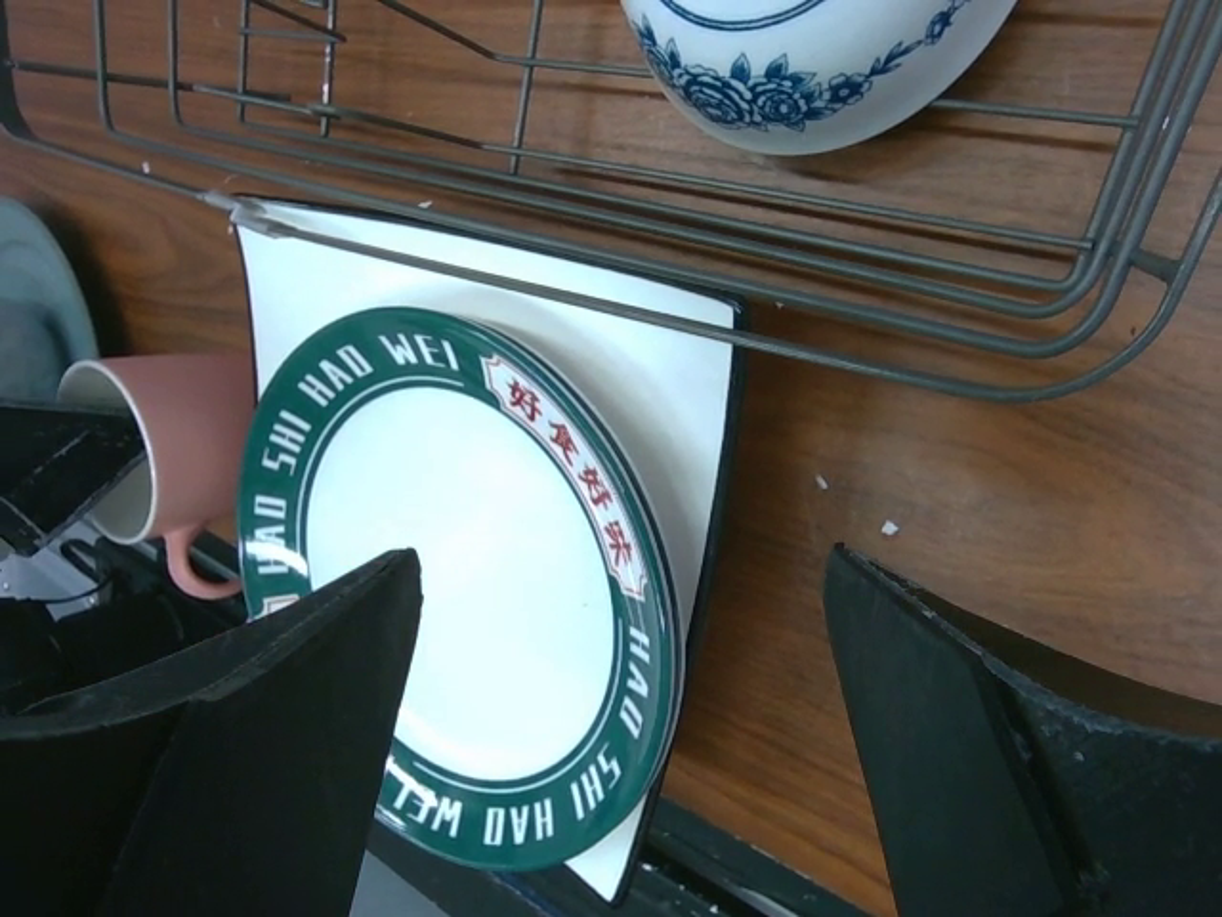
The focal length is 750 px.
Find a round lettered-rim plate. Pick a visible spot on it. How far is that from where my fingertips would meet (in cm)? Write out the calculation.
Where the fingertips would meet: pixel (619, 561), depth ≈ 14.9 cm
Round lettered-rim plate: pixel (401, 411), depth ≈ 26.8 cm
Ahead = object depth - fingertip depth = 26.8 - 14.9 = 11.9 cm
Right of the fingertips ≈ -7.9 cm
Down from the fingertips ≈ -3.9 cm
Straight-line distance = √(ahead² + right² + down²) = √(11.9² + (-7.9)² + (-3.9)²) = 14.8 cm
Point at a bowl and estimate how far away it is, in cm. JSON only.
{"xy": [778, 77], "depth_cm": 18.9}
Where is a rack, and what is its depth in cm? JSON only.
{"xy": [982, 306], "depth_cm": 22.8}
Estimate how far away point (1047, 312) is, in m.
0.220
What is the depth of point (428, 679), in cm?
29.0
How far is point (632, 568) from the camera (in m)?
0.221
